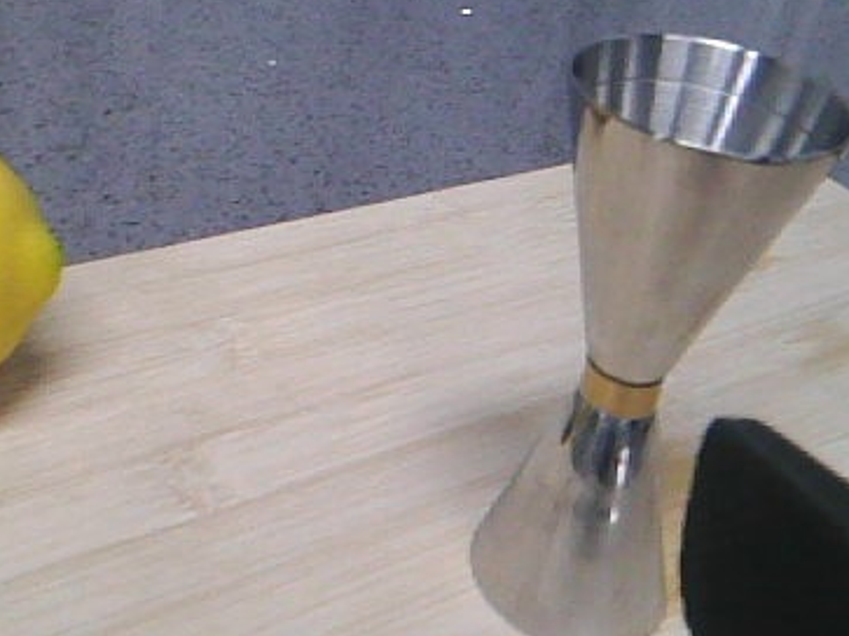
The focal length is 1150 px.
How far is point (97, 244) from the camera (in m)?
0.369
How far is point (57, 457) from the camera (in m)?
0.262
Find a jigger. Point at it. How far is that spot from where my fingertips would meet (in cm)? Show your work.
Where the fingertips would meet: at (292, 488), depth ≈ 11.6 cm
Jigger: at (665, 242), depth ≈ 18.9 cm
Forward = object depth − fingertip depth = 18.9 − 11.6 = 7.3 cm
Right of the fingertips ≈ 6.1 cm
Down from the fingertips ≈ -2.0 cm
Straight-line distance = √(forward² + right² + down²) = √(7.3² + 6.1² + (-2.0)²) = 9.7 cm
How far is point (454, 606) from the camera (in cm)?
23.8
